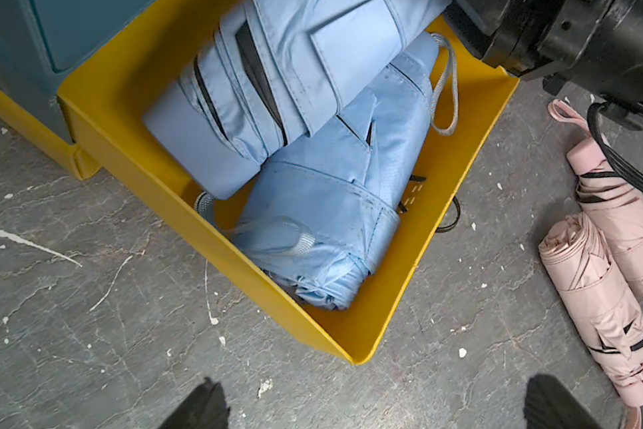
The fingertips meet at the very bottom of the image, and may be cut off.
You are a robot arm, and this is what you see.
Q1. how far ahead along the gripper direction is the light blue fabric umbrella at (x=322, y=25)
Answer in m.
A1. approximately 0.114 m

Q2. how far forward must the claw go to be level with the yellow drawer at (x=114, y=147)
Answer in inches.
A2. approximately 3.1 in

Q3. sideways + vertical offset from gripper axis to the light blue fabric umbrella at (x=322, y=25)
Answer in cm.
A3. 2.1 cm to the left and 5.2 cm up

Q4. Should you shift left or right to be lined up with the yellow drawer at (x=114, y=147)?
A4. left

